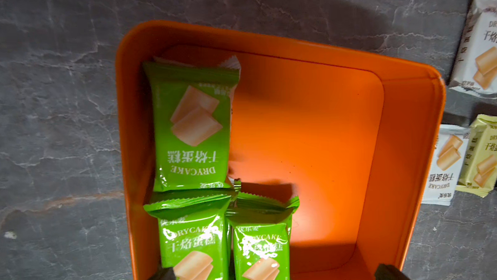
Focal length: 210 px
Would the pale yellow packet @ column 491, row 133 have to shift right in the image to move horizontally toward the green packet @ column 191, row 92?
No
To check whether a tray fits between them, you run a ruler from the pale yellow packet @ column 491, row 133 toward the green packet @ column 191, row 92. Which way in the picture does it point, right or left?
Left
A time-of-flight sensor at the camera times light round trips. Which gives the shorter round trip: the green packet @ column 191, row 92 or the pale yellow packet @ column 491, row 133?
The green packet
